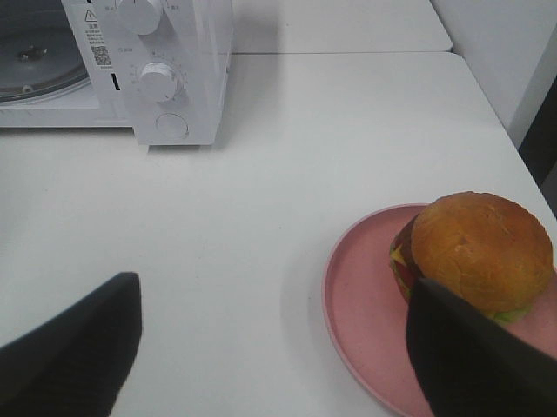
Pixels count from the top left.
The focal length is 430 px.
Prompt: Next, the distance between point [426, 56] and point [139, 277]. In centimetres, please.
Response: 54.4 cm

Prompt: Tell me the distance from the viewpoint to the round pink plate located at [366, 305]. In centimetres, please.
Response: 37.8 cm

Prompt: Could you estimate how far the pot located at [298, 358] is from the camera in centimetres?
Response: not found

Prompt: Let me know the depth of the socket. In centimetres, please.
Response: not in this picture

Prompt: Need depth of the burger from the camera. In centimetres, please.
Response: 29.6 cm

